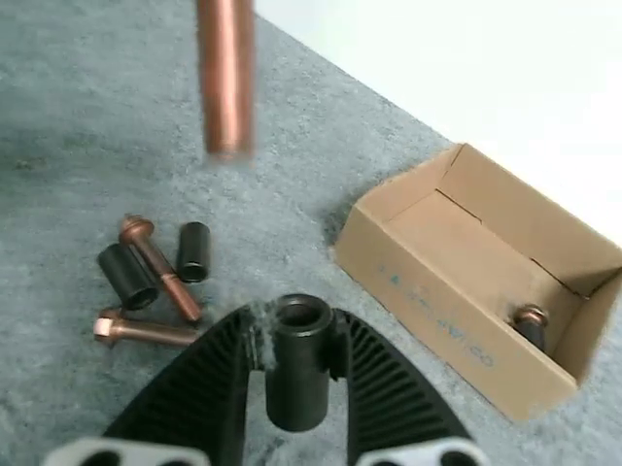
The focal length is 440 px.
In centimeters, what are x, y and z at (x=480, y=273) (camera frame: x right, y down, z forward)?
(12.6, 3.2, 35.4)

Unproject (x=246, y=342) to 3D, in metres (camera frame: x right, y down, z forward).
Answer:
(-0.020, 0.028, 0.111)

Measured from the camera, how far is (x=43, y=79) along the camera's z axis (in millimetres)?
335

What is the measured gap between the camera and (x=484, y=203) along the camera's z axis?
379 mm

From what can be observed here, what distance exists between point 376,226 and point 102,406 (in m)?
0.17

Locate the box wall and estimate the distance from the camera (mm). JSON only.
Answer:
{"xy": [437, 292], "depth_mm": 249}

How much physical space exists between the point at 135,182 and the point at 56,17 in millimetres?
232

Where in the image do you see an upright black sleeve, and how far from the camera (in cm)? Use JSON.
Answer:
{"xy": [298, 364], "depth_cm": 11.4}

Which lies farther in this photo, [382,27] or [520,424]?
[382,27]

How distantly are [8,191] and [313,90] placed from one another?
0.31 m

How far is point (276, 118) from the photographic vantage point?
0.41 m

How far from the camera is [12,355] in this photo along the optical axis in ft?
0.65

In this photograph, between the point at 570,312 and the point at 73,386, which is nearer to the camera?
the point at 73,386

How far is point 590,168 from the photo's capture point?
436 millimetres

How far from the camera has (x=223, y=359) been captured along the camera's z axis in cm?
10.2

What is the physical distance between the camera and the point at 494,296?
340 mm

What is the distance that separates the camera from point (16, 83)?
12.66 inches

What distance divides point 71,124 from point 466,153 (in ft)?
1.01

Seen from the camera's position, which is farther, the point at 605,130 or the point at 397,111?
the point at 397,111
